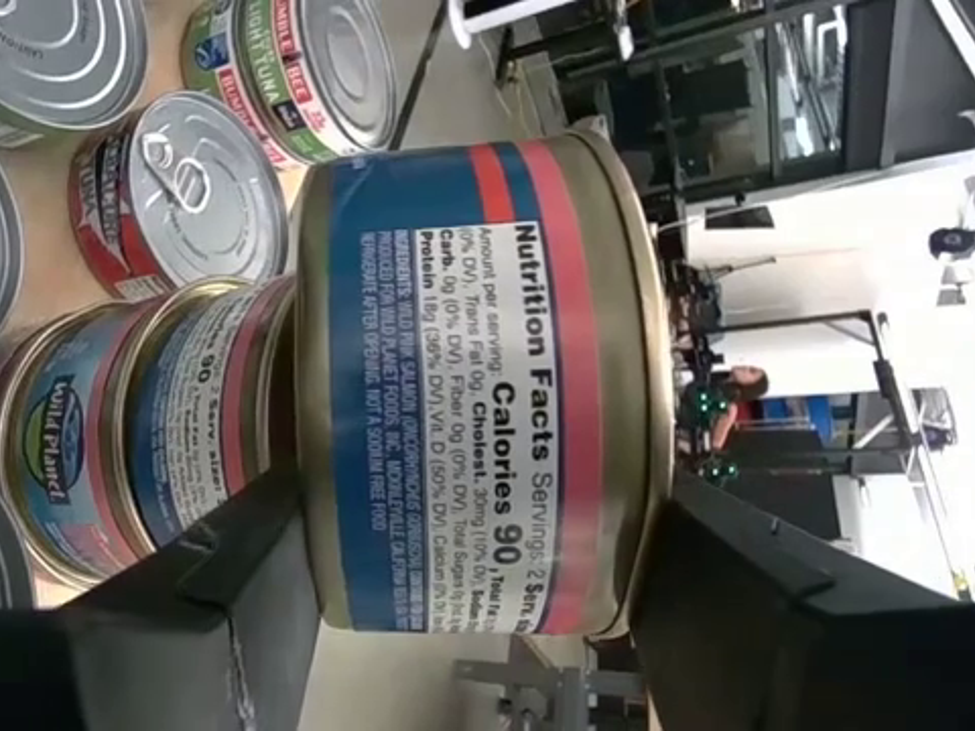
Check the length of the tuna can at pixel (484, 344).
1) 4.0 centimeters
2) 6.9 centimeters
2) 6.9 centimeters

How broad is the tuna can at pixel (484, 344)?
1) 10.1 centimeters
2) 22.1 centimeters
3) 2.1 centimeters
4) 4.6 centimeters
4) 4.6 centimeters

